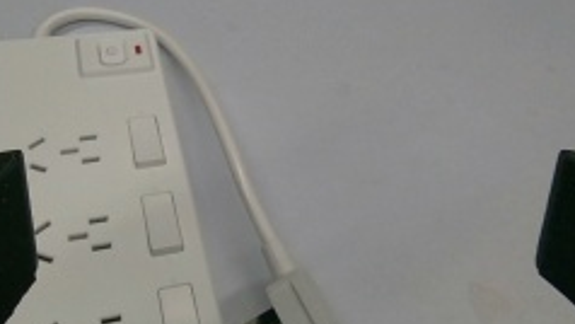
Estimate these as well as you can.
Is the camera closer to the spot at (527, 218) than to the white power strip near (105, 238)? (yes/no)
No.
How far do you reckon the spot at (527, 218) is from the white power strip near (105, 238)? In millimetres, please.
221 mm.
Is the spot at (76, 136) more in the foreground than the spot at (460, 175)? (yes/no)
Yes.
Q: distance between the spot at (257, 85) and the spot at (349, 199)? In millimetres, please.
87 mm.
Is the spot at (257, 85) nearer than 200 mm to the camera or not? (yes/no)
No.
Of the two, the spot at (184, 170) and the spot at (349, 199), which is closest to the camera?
The spot at (184, 170).
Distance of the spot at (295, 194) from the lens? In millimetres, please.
272 mm.
